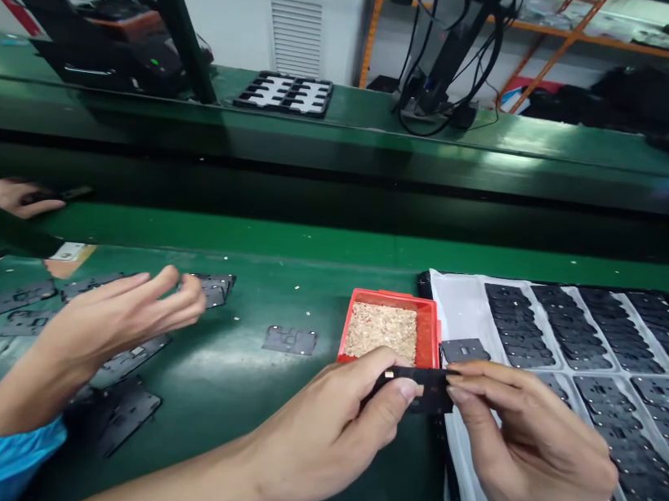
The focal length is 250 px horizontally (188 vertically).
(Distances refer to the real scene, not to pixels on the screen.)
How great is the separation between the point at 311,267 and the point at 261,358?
18.7 cm

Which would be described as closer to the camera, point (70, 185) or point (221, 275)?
point (221, 275)

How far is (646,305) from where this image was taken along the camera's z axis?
1.443 ft

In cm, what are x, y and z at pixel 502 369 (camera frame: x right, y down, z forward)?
(12.3, 11.5, 17.7)

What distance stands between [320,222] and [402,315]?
43.7 centimetres

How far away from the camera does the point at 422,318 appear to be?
382mm

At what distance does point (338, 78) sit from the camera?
2.060 m

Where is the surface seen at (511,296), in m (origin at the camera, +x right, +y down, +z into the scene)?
(0.312, 0.108, 0.424)

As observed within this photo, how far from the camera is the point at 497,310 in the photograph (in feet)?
1.322

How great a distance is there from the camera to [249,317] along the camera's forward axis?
379mm

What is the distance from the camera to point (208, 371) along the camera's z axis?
13.01 inches

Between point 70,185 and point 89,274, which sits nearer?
point 89,274

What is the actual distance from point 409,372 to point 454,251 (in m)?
0.403

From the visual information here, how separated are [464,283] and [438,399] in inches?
11.58

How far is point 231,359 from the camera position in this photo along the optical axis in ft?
1.123

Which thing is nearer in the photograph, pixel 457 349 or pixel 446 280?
pixel 457 349

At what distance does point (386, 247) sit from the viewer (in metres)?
0.495

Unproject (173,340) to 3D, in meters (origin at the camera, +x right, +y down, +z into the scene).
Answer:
(-0.214, 0.158, 0.354)

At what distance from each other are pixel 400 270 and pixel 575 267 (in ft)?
1.319

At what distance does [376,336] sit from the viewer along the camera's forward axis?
14.46 inches

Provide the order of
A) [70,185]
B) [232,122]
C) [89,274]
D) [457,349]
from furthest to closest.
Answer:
[232,122] → [70,185] → [89,274] → [457,349]

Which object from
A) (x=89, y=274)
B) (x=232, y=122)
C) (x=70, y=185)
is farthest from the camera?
(x=232, y=122)

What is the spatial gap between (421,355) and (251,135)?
3.908 feet
